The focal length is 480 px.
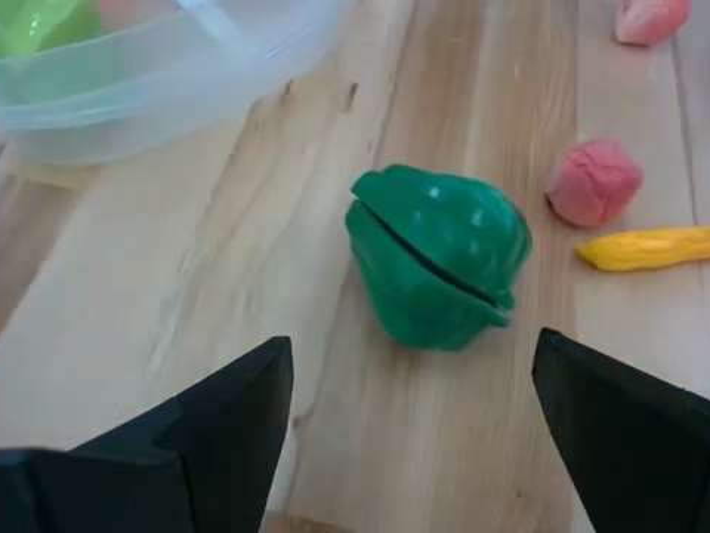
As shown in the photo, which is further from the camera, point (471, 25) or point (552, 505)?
point (471, 25)

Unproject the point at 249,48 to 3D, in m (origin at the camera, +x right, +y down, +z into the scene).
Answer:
(-0.045, -0.092, 0.204)

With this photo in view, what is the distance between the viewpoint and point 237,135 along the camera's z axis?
0.605 feet

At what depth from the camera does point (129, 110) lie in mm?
142

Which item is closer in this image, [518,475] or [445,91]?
[518,475]

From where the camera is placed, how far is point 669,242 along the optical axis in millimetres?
156

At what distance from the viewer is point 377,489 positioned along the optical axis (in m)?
0.129

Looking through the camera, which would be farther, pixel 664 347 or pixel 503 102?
pixel 503 102

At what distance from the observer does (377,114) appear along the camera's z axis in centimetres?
19.1

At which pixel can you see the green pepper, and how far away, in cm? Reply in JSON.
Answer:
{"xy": [438, 255], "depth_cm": 11.8}

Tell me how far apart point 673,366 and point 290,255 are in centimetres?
12.7

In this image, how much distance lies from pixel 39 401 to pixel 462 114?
0.175 metres

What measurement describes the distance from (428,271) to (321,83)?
113 mm

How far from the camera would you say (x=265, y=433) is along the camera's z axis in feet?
0.285

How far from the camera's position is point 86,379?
0.460 ft

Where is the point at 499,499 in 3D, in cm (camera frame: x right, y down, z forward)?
(3.9, 6.4, 12.8)

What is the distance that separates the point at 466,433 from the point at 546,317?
0.046 meters

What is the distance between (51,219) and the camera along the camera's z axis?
6.51 inches
